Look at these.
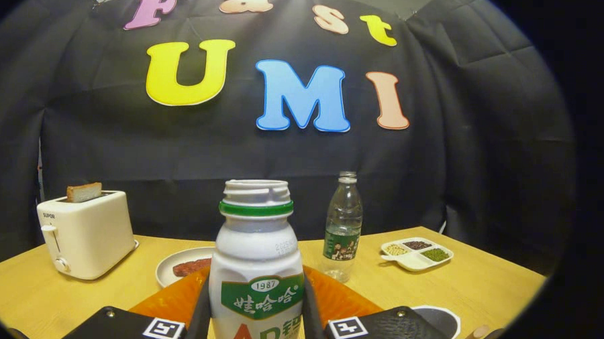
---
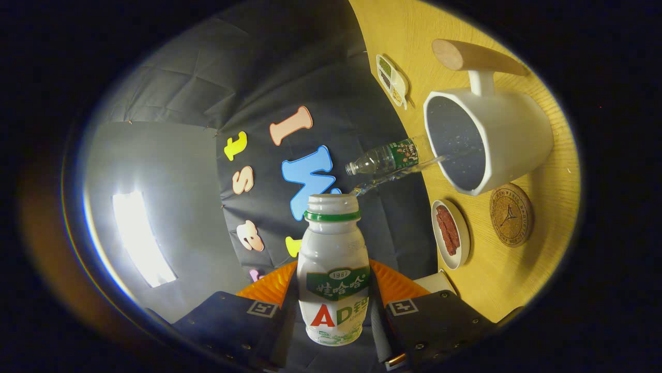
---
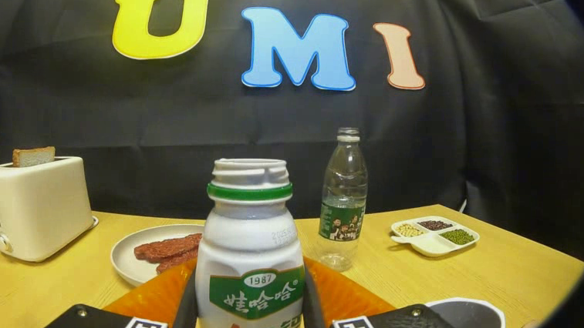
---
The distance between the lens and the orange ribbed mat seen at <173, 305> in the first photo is 0.071 m.
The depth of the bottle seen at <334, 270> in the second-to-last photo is 0.091 m.
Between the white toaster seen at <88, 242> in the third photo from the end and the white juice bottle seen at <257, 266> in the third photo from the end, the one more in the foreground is the white juice bottle.
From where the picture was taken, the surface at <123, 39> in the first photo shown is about 0.473 m away.
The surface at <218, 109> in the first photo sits 0.612 m from the camera.
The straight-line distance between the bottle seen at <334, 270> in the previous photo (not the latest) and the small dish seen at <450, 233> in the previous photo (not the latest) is 0.300 m.
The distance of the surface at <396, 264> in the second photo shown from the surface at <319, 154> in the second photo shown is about 0.684 m.
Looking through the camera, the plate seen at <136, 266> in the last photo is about 0.218 m away.
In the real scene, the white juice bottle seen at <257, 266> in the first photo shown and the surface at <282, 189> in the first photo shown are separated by 0.043 m, point to point.
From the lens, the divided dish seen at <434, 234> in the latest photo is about 0.401 m away.
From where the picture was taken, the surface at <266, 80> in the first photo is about 0.667 m away.
